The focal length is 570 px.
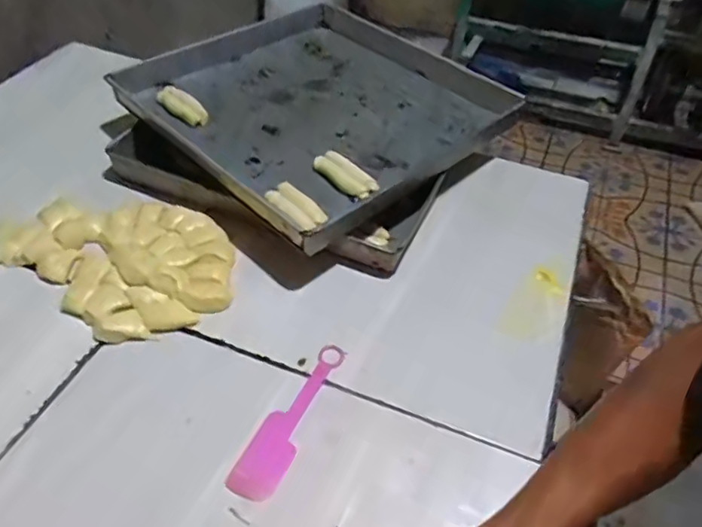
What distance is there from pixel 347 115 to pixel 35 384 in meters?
0.616

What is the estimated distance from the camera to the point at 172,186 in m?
0.801

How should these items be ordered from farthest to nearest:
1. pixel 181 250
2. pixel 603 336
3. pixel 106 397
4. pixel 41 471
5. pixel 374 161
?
1. pixel 603 336
2. pixel 374 161
3. pixel 181 250
4. pixel 106 397
5. pixel 41 471

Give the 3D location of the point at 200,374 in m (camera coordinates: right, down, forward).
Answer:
(-0.163, 0.121, 0.616)

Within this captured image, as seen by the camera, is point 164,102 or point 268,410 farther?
point 164,102

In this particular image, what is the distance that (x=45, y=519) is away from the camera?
49.8cm

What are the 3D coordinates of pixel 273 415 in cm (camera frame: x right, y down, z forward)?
(-8.0, 15.9, 58.9)

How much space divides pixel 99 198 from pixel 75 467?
43.3cm

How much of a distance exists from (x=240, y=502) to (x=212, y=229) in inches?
13.87

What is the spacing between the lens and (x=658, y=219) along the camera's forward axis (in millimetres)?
2232

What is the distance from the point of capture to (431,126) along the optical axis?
33.72 inches

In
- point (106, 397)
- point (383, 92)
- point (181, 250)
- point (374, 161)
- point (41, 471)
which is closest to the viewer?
point (41, 471)

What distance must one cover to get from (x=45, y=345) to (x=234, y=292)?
1.144 feet

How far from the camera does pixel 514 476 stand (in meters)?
0.559

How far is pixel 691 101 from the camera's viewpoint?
2.493m

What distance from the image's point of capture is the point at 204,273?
691 mm

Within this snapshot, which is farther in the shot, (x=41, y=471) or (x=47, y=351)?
(x=47, y=351)

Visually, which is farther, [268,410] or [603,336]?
[603,336]

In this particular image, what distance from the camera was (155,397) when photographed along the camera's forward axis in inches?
23.20

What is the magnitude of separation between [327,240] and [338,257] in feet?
0.178

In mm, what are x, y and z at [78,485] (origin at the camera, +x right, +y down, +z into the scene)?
(-250, 203, 520)

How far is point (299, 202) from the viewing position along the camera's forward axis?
0.716m

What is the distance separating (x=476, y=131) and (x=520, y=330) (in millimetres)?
356
